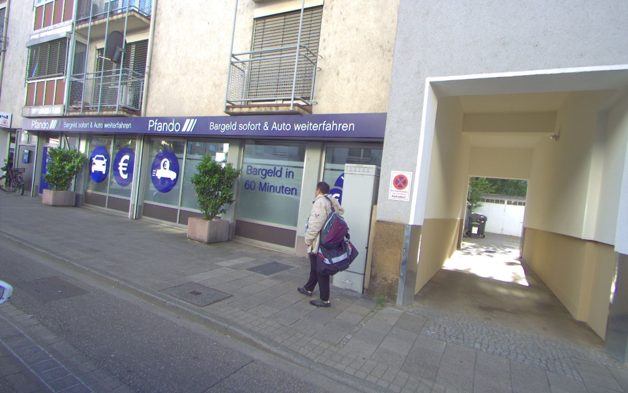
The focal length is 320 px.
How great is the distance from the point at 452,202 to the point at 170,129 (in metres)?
7.77

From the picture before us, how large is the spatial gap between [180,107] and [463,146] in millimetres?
8493

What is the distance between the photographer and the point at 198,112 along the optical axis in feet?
28.2

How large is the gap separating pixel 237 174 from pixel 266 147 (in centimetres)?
205

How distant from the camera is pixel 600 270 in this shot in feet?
15.3

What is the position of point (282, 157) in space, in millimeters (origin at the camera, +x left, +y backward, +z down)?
(1025, -10103, -1454)

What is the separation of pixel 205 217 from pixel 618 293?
7.11 metres

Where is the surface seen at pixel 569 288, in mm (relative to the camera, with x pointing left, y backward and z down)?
(-4483, -5697, 1401)

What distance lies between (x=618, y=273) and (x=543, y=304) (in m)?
2.15

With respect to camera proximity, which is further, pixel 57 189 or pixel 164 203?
pixel 57 189

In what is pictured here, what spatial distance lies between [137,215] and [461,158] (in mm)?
10060

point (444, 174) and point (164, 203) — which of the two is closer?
point (444, 174)

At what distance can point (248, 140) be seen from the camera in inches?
305

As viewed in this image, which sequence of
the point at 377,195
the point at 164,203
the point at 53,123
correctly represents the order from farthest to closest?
the point at 53,123 → the point at 164,203 → the point at 377,195

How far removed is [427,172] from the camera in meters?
4.71

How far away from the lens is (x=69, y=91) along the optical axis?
1073 cm

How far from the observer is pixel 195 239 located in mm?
7266

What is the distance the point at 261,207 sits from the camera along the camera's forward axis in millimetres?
8026

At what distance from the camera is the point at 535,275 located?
875cm

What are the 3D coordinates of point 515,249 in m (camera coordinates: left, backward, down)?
(-10.16, -16.39, 2.15)

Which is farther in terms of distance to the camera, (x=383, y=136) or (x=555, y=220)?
(x=555, y=220)

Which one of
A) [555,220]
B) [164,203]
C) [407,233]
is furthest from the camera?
[164,203]

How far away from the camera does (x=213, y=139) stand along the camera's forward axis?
8278 mm
